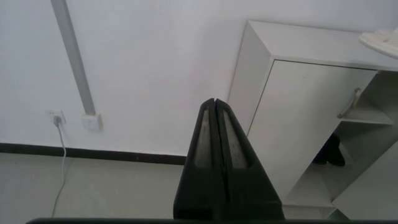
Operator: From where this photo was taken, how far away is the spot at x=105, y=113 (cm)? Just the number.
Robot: 80.9
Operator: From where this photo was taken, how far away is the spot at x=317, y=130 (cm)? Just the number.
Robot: 52.2
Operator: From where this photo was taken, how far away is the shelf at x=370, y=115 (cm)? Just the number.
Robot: 62.9
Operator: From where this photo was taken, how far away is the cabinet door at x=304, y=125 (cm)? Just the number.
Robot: 50.4
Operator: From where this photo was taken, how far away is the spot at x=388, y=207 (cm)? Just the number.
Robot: 64.9
